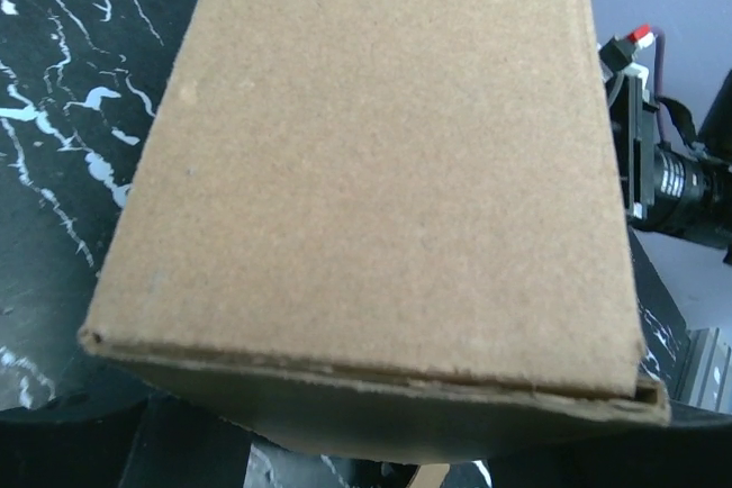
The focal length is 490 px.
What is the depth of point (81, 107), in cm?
20.7
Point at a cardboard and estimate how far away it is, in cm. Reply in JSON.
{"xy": [366, 286], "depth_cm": 6.2}
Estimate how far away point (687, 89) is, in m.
0.433
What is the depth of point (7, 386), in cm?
16.5
